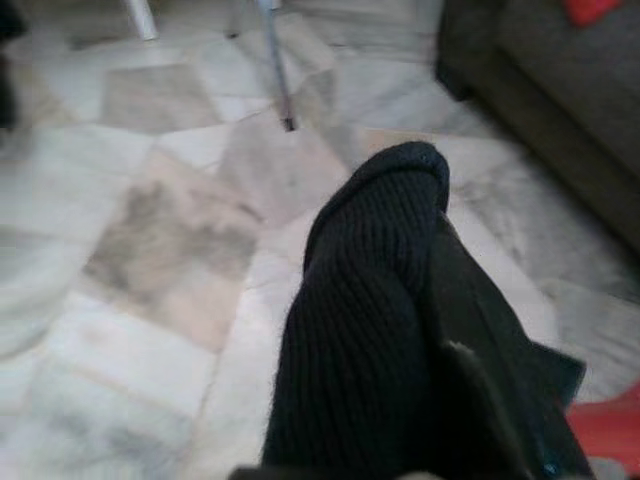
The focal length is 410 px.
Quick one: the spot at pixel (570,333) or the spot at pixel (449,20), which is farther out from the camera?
spot at pixel (449,20)
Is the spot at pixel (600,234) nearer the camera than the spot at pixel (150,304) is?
no
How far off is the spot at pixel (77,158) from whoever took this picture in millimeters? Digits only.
868
